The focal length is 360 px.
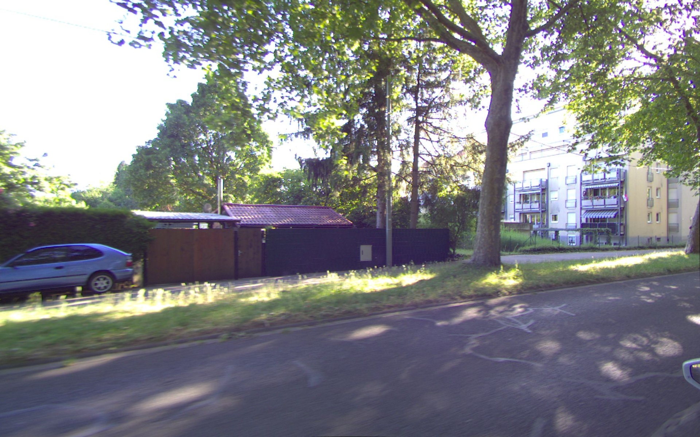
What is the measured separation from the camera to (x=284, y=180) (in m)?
24.9

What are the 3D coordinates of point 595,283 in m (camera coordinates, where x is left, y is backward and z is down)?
(-5.95, -8.78, 1.48)

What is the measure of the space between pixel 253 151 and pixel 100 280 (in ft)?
82.5

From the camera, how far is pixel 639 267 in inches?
440

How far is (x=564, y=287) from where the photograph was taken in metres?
8.11

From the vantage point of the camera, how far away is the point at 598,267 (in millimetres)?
10954

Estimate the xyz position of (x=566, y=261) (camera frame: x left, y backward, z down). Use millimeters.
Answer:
(-8209, -13816, 1487)

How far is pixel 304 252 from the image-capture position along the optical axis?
1474cm

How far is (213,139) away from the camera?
104ft

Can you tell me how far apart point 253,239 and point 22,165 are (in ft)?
30.5

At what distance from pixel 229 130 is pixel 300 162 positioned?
9.17m

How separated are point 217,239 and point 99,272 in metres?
3.92

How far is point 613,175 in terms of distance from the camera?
3752cm

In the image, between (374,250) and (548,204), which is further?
(548,204)

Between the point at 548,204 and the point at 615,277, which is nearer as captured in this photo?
the point at 615,277

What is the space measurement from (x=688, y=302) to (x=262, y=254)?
39.8 ft

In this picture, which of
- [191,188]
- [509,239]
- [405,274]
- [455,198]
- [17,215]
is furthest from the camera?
[191,188]

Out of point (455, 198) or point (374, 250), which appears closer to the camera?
point (374, 250)

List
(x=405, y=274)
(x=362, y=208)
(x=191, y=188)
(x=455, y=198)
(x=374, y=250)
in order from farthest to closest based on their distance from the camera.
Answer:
(x=191, y=188)
(x=362, y=208)
(x=455, y=198)
(x=374, y=250)
(x=405, y=274)

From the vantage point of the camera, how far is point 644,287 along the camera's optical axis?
8.33 metres

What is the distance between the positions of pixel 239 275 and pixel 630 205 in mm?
42785

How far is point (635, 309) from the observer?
620 cm

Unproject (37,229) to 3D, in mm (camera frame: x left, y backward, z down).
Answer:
(9195, -10465, 246)
